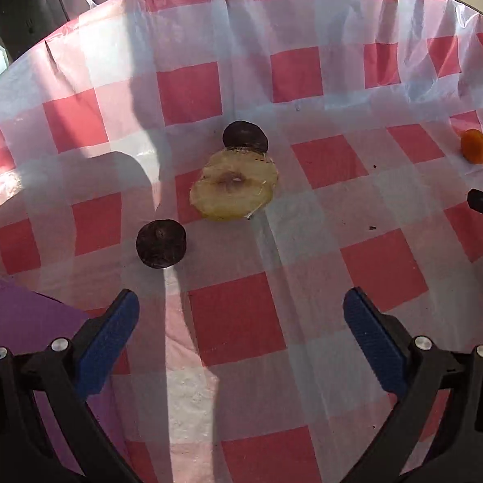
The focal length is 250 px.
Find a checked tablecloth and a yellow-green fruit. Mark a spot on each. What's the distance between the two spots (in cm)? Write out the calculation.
Checked tablecloth: at (235, 320), depth ≈ 15.7 cm
Yellow-green fruit: at (234, 188), depth ≈ 17.5 cm
Gap across the image ≈ 8.8 cm
Depth gap = 17.5 − 15.7 = 1.8 cm
Straight-line distance = √(gap across the image² + depth gap²) = √(8.8² + 1.8²) = 9.0 cm
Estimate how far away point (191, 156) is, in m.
0.233
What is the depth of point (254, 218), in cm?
19.3
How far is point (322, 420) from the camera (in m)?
0.115
